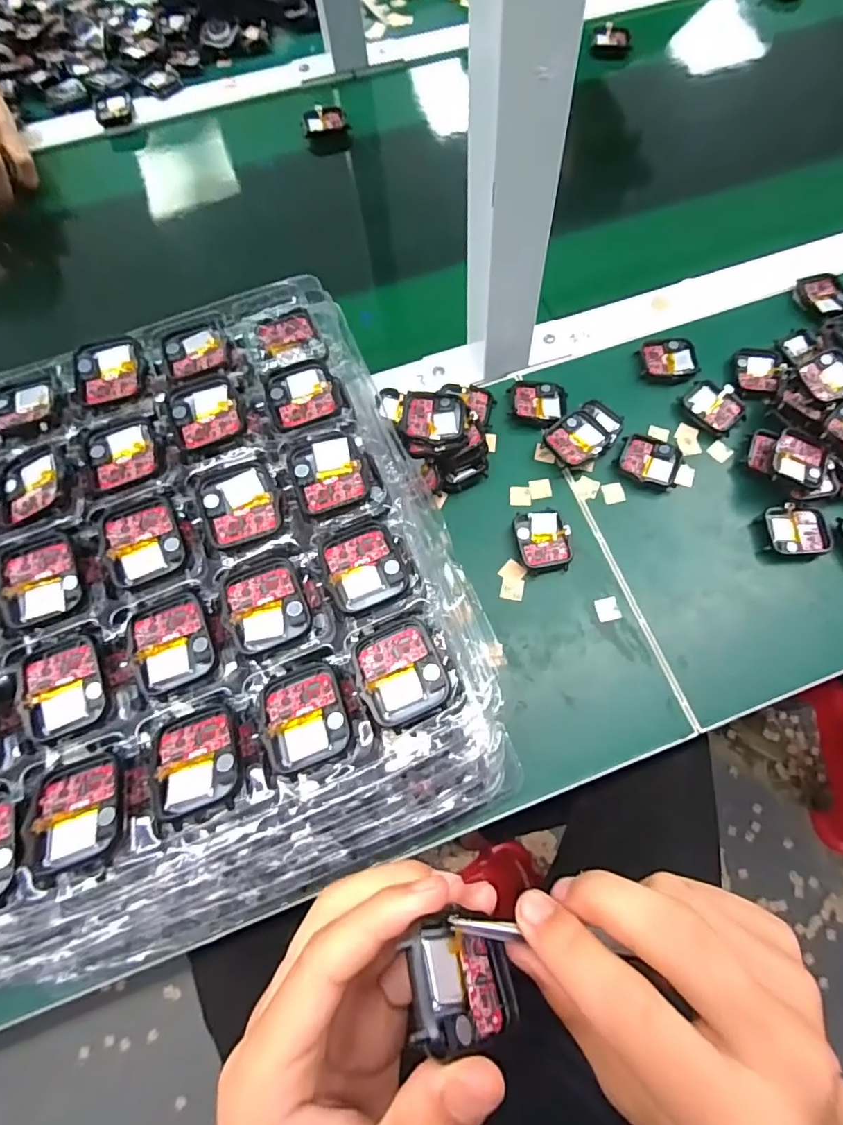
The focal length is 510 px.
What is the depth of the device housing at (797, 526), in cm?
37.2
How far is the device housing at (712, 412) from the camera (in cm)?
40.5
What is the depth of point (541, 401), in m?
0.40
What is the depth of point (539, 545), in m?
0.36
